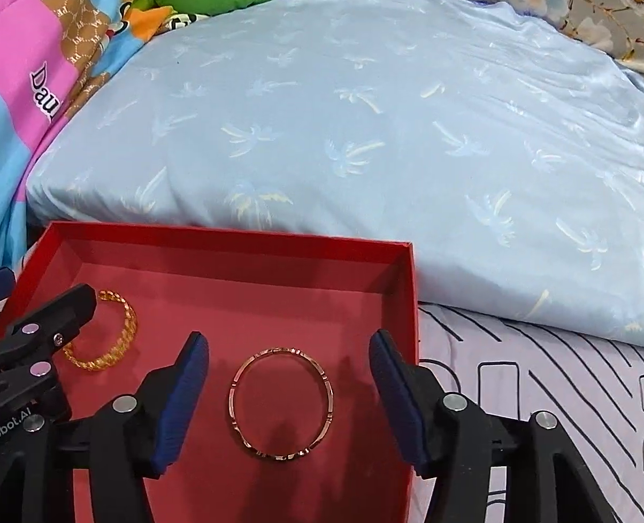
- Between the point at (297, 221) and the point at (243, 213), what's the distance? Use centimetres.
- 3.3 centimetres
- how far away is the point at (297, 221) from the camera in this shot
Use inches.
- 7.4 inches
